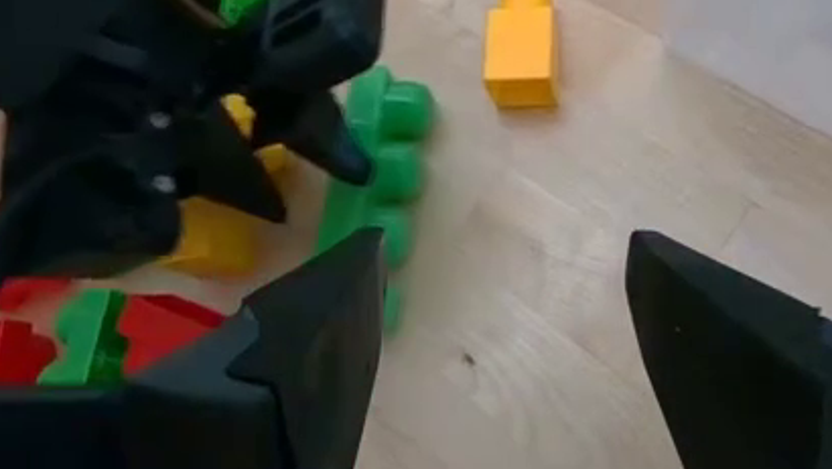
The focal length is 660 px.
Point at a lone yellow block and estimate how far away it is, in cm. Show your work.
Position in the image: (520, 43)
Edge pixels: (483, 45), (556, 44)
Apparent size = sqrt((556 - 483)**2 + (45 - 44)**2) = 73 px
Real size ~ 3.4 cm
Depth = focal length * real size / apparent size = 660 * 3.4 / 73 = 30.7 cm
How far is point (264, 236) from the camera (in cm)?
33.7
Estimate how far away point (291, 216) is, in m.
0.337
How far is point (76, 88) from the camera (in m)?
0.198
